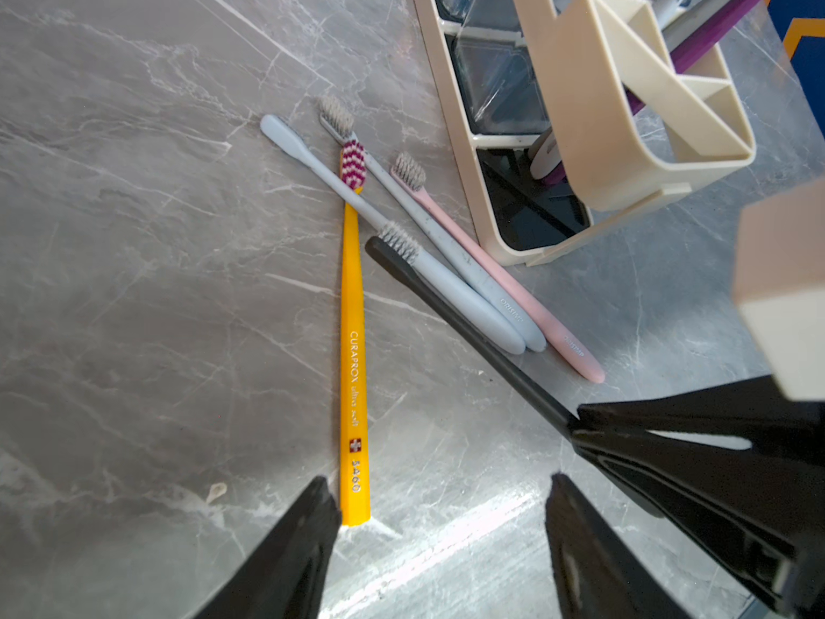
[request] nearest to the jaws — the yellow toothbrush at pixel <355, 492> or the pink toothbrush at pixel <409, 173>?
[reply] The yellow toothbrush.
[request] The black toothbrush at pixel <548, 407>: still ahead of the fingertips after they advance 35 mm in the direction they face? (Y/N)
[reply] Y.
[request] Relative to the gripper, how far over to the left or right is the black toothbrush at pixel <548, 407> (millimeters)?
[reply] 48 mm right.
